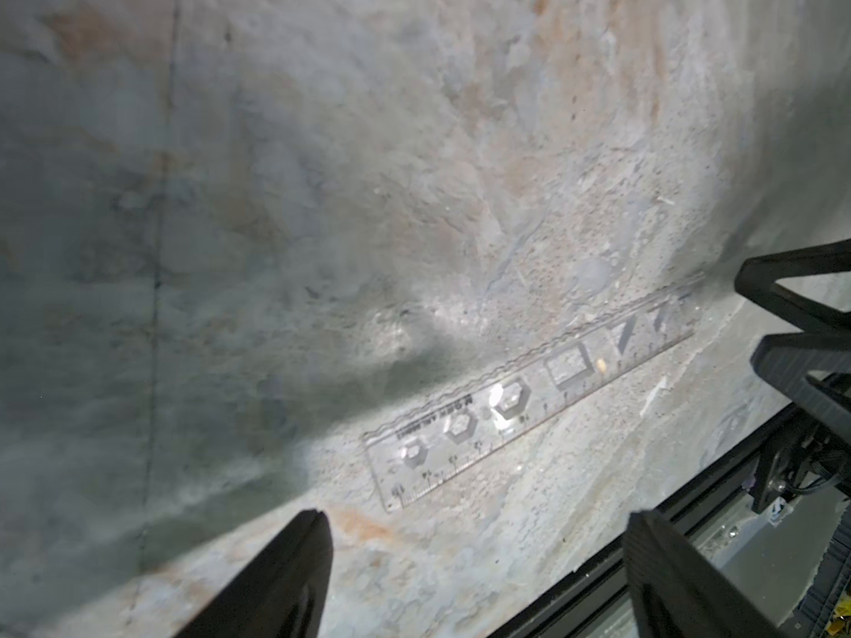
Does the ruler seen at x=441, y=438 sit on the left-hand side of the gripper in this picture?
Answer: Yep.
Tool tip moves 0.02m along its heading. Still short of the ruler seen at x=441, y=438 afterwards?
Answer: Yep.
